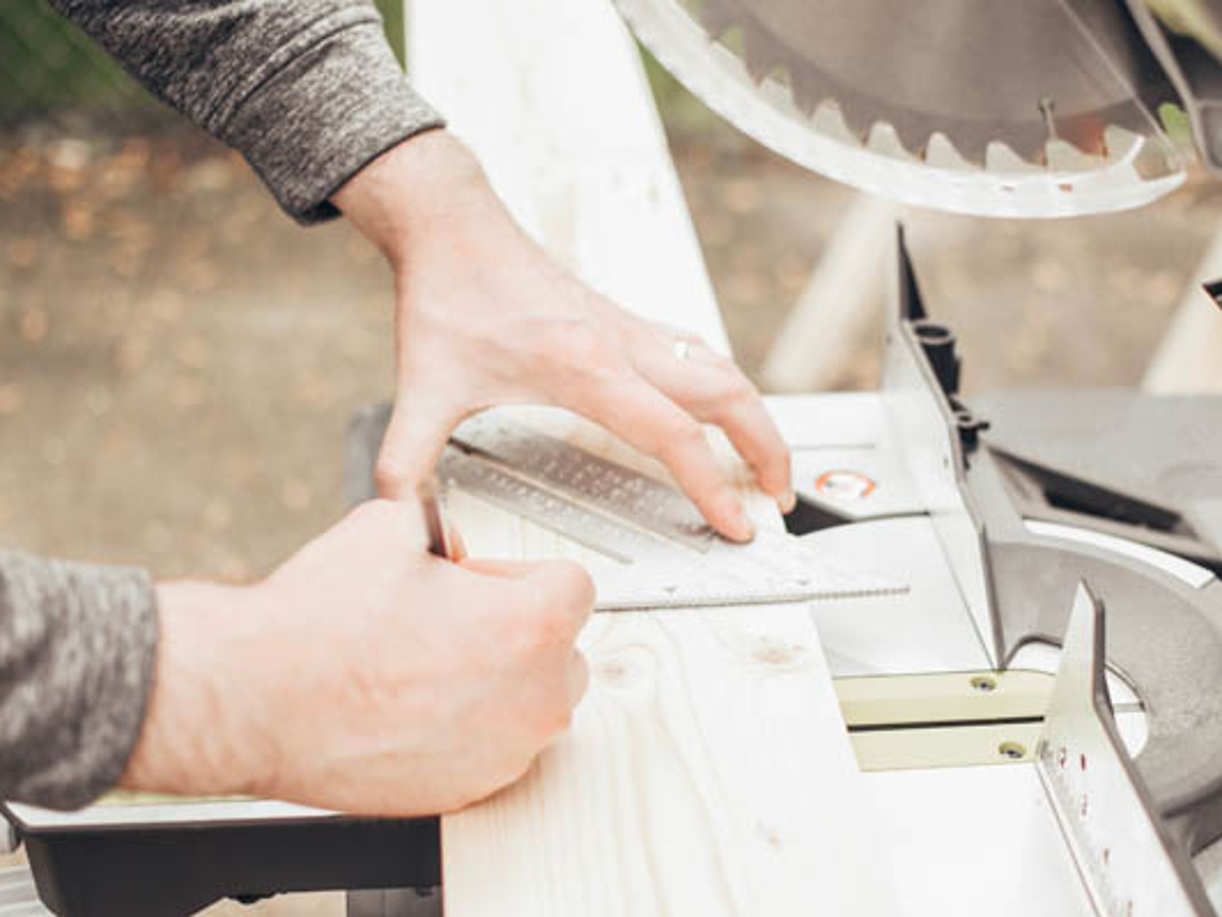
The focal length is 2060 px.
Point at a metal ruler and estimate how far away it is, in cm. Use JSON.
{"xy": [642, 527], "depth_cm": 77.3}
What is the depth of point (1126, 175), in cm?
70.3
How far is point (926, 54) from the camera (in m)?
0.692
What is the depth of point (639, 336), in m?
0.816
